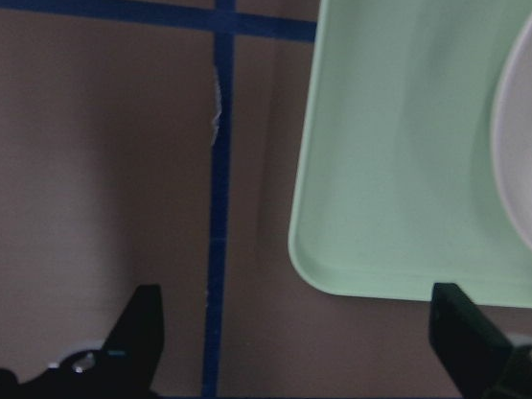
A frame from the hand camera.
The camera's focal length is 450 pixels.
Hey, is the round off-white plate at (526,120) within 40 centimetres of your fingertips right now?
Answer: yes
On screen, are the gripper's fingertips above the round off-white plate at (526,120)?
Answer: no
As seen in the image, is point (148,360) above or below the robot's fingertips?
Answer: below
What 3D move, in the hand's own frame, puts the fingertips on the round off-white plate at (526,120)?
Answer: right 13.0 centimetres, up 5.7 centimetres, forward 10.1 centimetres
